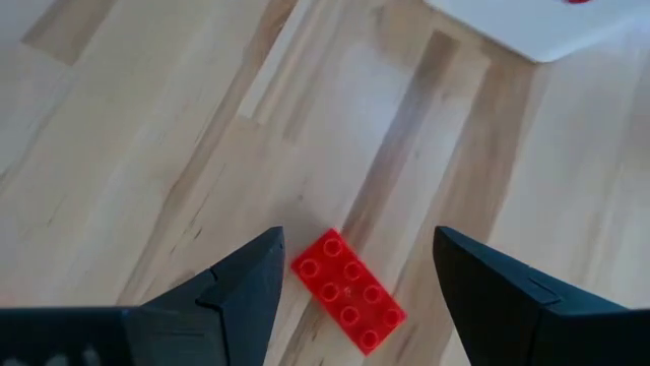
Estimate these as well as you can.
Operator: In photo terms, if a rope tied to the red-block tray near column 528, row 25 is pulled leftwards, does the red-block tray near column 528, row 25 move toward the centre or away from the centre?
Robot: toward the centre
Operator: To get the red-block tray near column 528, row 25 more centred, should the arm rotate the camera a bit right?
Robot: yes
